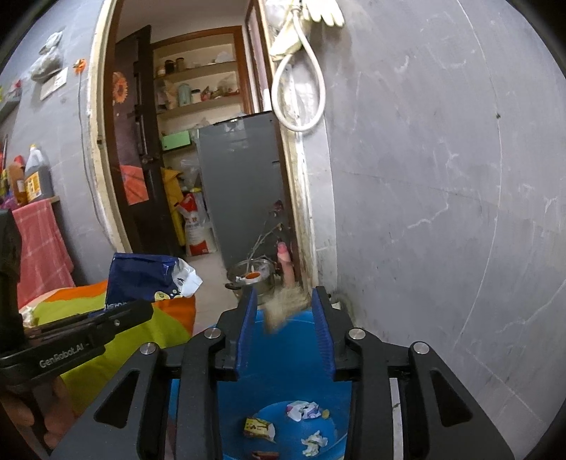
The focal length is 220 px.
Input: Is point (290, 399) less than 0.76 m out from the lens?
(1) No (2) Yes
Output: 2
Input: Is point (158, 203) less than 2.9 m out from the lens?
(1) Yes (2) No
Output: 1
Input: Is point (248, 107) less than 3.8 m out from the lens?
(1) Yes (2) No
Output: 1
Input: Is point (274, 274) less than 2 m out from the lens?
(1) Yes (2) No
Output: 1
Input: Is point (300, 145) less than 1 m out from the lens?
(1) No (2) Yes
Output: 2
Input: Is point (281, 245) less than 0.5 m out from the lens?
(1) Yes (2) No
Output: 2
